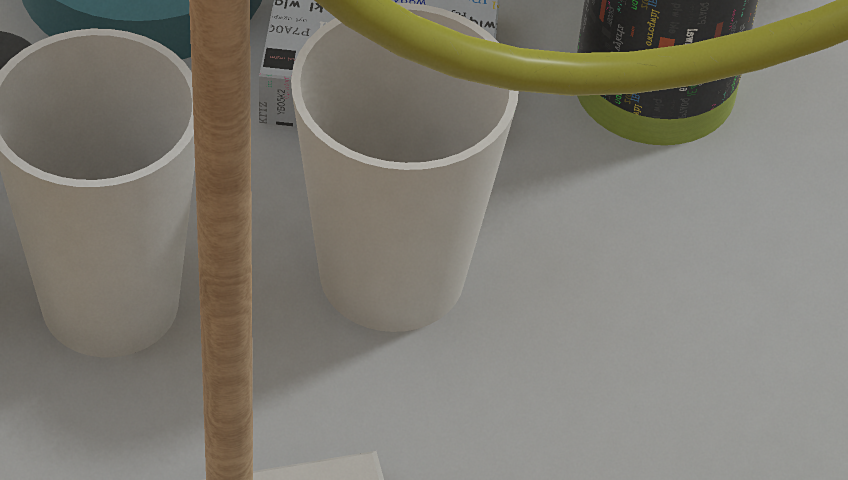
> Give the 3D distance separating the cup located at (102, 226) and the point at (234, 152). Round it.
7 inches.
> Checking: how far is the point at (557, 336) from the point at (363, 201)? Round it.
4 inches.
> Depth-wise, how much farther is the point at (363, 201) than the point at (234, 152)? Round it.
7 inches.
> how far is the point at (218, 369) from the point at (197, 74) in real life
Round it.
5 inches.
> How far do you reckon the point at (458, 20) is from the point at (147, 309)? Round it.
6 inches.
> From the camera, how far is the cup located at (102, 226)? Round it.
30 inches.
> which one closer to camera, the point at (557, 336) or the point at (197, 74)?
The point at (197, 74).
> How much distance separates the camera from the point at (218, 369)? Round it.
26 inches.
